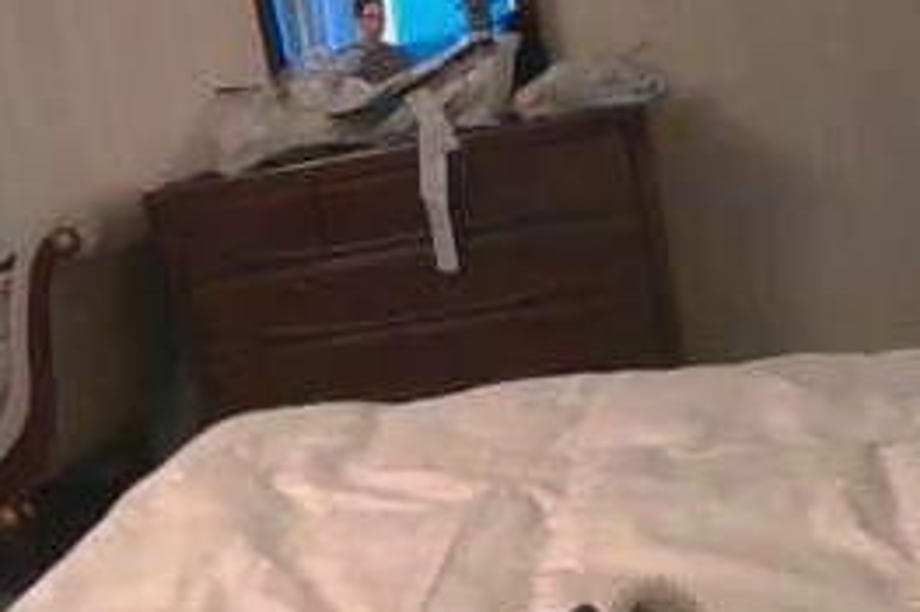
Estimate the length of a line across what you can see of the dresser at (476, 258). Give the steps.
Physical size: about 114.8 cm
Opposite edges: (172, 301), (657, 234)
Size in the image = sqrt((657 - 172)^2 + (301 - 234)^2) = 490 px
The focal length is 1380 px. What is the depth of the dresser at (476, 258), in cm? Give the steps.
Distance = focal length * physical size / size in the image = 1380 * 114.8 / 490 = 323.3 cm
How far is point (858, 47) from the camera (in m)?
3.461
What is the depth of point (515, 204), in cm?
310.3
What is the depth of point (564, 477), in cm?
131.4
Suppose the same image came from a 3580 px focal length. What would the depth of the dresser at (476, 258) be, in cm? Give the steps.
Distance = focal length * physical size / size in the image = 3580 * 114.8 / 490 = 838.7 cm
